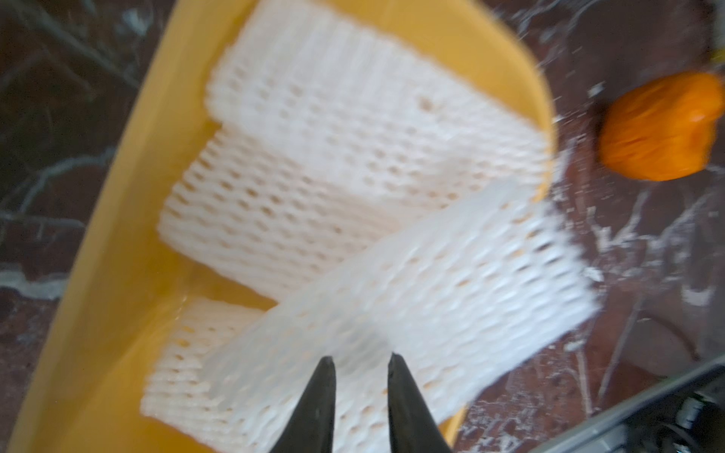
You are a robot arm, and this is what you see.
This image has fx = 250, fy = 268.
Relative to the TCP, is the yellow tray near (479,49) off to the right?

yes

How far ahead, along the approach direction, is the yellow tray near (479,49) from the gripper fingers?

7.5cm

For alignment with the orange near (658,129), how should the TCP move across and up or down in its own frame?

right 22.2cm, up 6.3cm

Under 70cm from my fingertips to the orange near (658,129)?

yes

